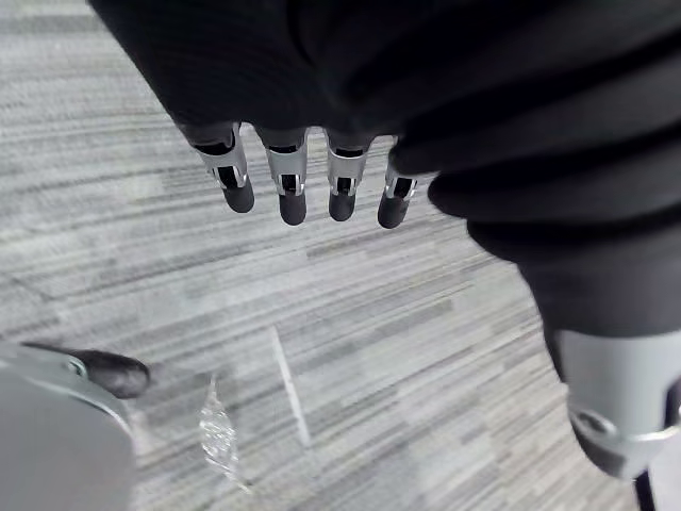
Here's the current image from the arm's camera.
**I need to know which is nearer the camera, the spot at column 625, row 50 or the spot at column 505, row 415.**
The spot at column 625, row 50.

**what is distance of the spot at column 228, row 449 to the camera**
524 millimeters.

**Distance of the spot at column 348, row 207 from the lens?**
175 millimeters.

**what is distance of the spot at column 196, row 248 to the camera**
541 millimeters.

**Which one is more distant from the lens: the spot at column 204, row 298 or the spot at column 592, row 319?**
The spot at column 204, row 298.

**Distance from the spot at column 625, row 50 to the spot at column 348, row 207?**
140 millimeters.

